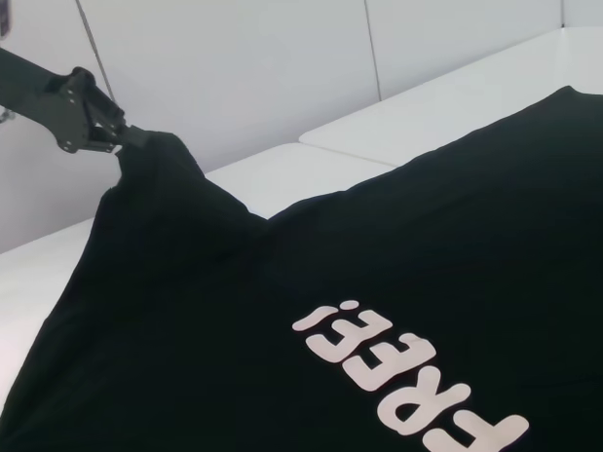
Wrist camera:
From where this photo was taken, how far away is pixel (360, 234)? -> 516 millimeters.
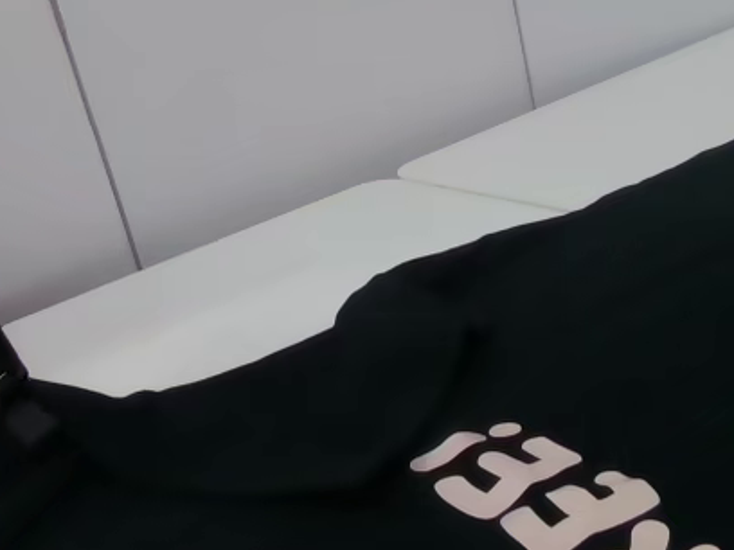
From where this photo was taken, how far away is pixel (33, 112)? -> 819 millimeters.
